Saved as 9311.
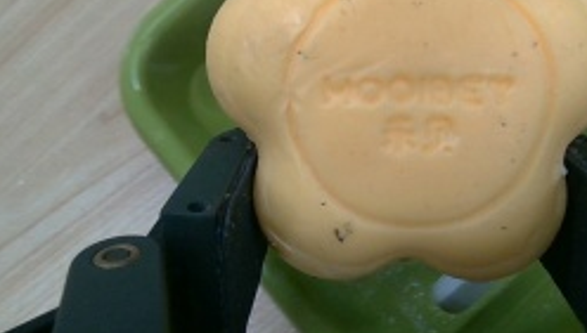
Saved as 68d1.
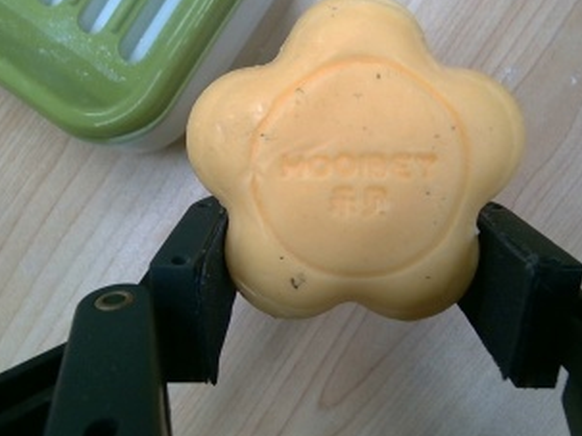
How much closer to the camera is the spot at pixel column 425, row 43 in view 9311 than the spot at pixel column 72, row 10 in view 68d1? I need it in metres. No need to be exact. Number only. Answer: 0.08
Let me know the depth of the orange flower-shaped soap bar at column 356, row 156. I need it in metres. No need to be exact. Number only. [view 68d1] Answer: 0.06
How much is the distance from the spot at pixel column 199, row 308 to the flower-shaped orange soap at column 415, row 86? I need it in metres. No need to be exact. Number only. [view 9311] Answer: 0.04
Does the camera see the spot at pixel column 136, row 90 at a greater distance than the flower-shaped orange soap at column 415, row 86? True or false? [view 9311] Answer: True
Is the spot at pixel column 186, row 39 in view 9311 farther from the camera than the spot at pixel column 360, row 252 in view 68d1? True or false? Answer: True
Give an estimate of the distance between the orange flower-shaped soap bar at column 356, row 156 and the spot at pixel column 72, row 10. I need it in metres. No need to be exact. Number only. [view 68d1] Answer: 0.13
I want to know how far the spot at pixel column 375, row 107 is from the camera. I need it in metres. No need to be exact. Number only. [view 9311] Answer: 0.06
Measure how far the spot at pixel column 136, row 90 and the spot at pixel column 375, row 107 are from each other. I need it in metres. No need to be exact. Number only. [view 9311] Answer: 0.08
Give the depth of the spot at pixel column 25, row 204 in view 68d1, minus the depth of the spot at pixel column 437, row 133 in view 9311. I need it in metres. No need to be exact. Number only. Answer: 0.09
